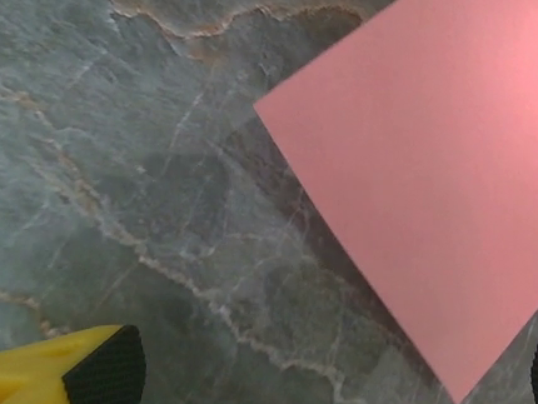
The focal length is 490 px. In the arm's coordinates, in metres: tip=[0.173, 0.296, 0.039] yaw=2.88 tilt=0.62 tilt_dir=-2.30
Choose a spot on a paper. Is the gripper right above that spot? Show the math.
Paper: at (467, 139)
Where the gripper would land: (304, 319)
Gap right in the image ≈ 0.034 m
Gap up in the image ≈ 0.043 m
Image right, in the arm's axes = (cos(yaw), sin(yaw)) = (cos(2.88), sin(2.88)) = (-0.966, 0.259)
Image up, in the arm's axes = (-sin(yaw), cos(yaw)) = (-0.259, -0.966)
Move = gap right × image right + gap up × image up = 0.034 × (-0.966, 0.259) + 0.043 × (-0.259, -0.966) = (-0.044, -0.033) m
New position = tip + move = (0.173, 0.296) + (-0.044, -0.033) = (0.129, 0.263) m
Length of the move = √((-0.044)² + (-0.033)²) = 0.055 m
Lined up (within 0.02 m)? 0.055 ≥ 0.02, so no
